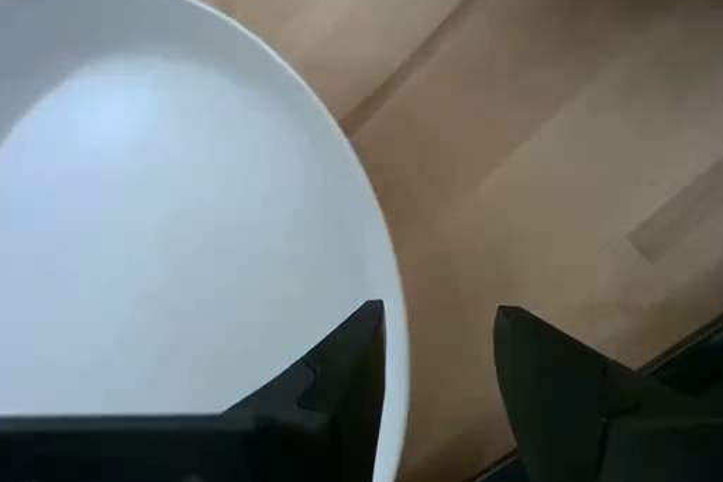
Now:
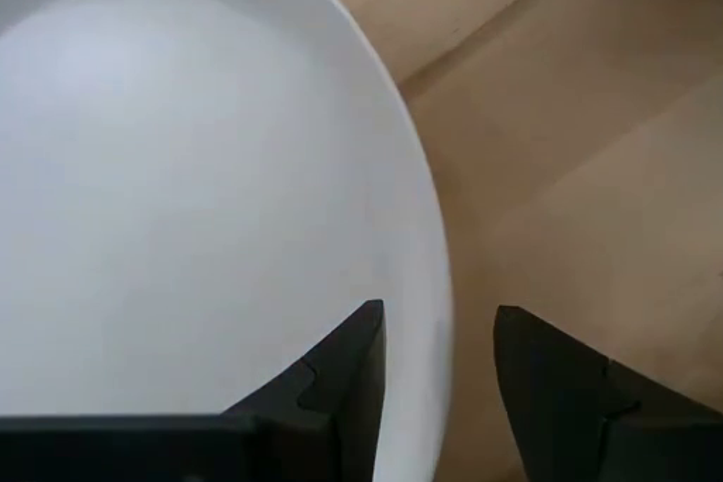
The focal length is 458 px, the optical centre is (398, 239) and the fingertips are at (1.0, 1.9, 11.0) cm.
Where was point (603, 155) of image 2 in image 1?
[520, 153]
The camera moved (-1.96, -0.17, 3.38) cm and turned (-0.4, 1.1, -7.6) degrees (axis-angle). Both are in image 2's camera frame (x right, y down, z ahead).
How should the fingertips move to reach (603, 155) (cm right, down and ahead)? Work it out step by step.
Match in image 1: (520, 153)
Lens distortion: small
With the camera's turn undone = (520, 153) rotated by (0.4, -1.1, 7.6) degrees = (521, 166)
Shift in x = 521 - 603 = -82 px
Pixels from centre = 521 - 398 = 123 px
Depth = (focal length · move right - pixels from centre · move ahead) / shift = (458 · (-1.96) - 123 · 3.38) / (-82) = (-897.68 - 415.74) / (-82) = -1313.42 / (-82) = 16.0 cm
Right of the camera = (x - centre x) · depth / focal length = (603 - 398) · 16.0 / 458 = 7.2 cm
Down from the camera = (y - centre y) · depth / focal length = (155 - 239) · 16.0 / 458 = -2.9 cm
From the fingertips = (right, down, depth) - fingertips = (7.2, -2.9, 16.0) - (1.0, 1.9, 11.0) = (6.2, -4.8, 5.0) cm
Between the fingers? no
